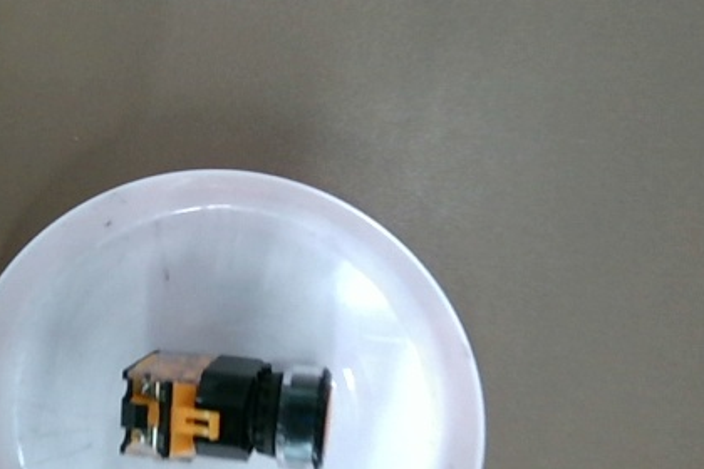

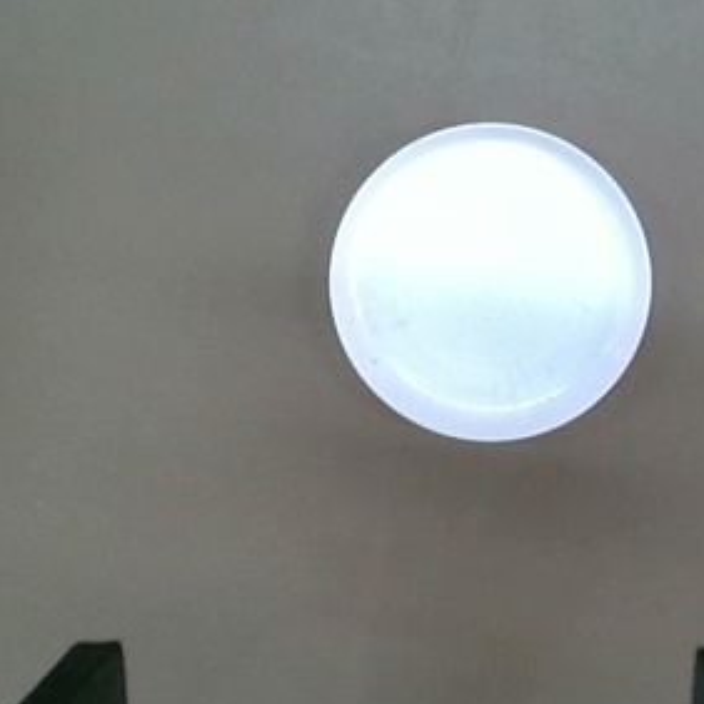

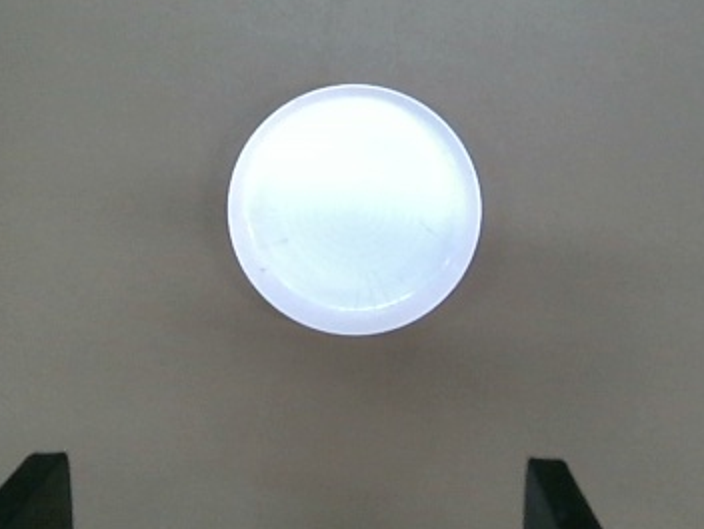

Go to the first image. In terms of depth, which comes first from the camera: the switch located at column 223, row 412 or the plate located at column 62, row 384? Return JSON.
{"answer": "switch"}
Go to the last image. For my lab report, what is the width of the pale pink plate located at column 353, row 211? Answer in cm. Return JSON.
{"answer_cm": 18.7}
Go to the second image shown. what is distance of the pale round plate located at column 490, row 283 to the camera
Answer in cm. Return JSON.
{"answer_cm": 57.0}
